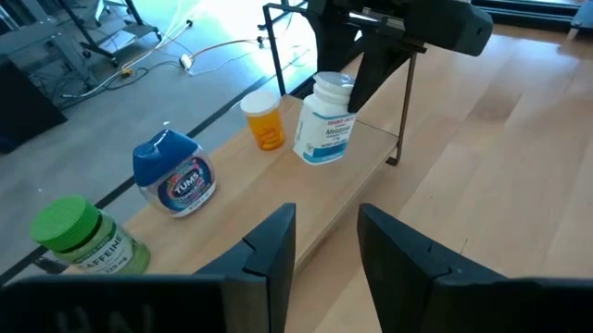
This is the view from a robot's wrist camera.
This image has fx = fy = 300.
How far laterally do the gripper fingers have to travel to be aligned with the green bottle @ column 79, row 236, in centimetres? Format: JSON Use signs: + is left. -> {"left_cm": 17.4}
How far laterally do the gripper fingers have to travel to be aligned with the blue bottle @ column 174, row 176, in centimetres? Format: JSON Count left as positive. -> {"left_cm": 12.4}
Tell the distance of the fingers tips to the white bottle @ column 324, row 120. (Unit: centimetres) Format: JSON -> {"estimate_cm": 17.7}
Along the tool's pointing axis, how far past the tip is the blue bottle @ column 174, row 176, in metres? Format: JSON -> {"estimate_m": 0.156}
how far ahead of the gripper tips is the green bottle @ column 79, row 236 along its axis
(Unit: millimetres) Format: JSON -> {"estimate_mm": 94}
